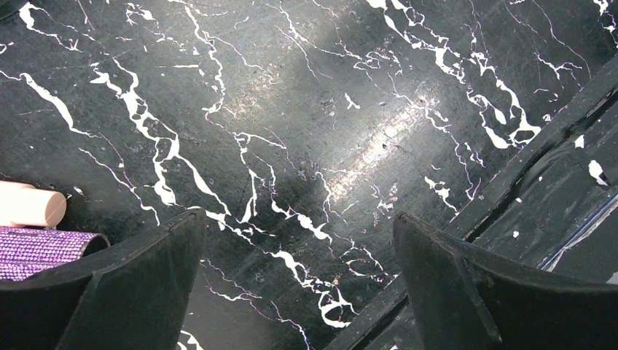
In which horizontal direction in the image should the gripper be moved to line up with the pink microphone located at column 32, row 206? Left.
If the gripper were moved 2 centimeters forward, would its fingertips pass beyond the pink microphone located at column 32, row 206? No.
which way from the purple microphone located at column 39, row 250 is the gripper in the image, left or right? Right.
